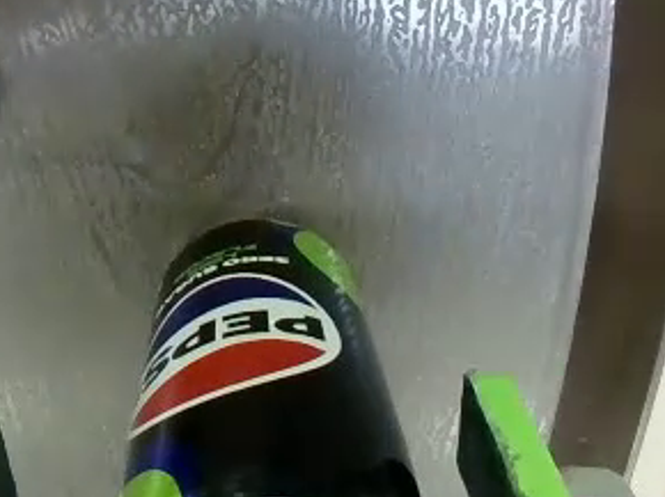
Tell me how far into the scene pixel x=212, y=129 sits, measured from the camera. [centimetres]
20.4cm

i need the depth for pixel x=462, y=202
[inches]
8.6in

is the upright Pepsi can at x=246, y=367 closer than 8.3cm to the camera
no

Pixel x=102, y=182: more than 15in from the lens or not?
no

